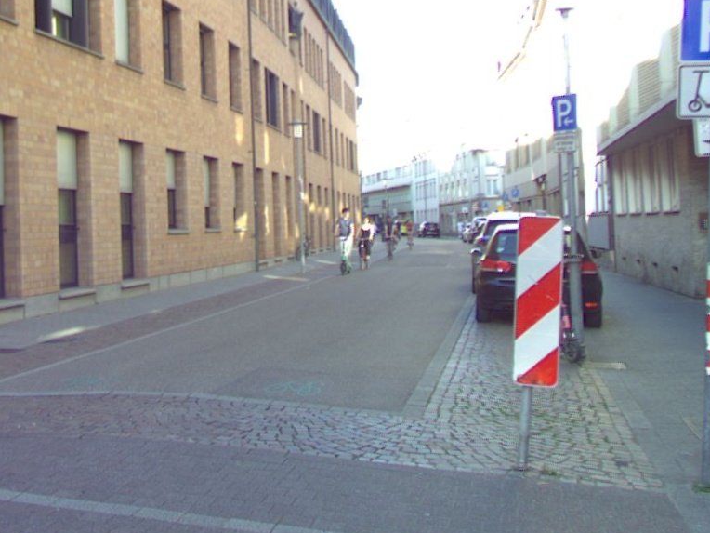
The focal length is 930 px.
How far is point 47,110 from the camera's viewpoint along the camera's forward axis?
655 inches

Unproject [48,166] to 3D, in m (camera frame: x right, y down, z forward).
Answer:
(-5.70, -1.79, 16.63)

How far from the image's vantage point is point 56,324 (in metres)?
15.2

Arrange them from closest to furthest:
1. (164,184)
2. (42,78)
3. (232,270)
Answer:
1. (42,78)
2. (164,184)
3. (232,270)

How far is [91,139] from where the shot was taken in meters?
18.5

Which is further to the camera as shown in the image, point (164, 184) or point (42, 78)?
point (164, 184)

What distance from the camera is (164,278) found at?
888 inches

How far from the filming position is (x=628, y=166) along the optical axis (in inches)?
946

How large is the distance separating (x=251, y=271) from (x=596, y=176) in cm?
1106

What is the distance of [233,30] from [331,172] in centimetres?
2438

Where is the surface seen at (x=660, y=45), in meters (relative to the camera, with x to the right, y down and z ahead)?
(4.49, -3.30, 15.36)

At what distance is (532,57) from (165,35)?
3741 centimetres

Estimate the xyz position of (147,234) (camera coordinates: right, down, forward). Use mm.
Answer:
(-4872, -684, 21492)

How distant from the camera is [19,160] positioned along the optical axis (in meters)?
15.5

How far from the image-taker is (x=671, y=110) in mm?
16549

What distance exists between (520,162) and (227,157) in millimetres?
42768

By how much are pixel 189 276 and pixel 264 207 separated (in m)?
9.25

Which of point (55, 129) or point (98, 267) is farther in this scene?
point (98, 267)

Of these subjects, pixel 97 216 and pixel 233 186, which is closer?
pixel 97 216

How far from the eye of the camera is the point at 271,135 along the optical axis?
34995 millimetres

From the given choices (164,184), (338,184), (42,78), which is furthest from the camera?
(338,184)

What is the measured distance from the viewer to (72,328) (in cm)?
1474

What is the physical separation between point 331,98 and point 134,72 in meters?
35.8
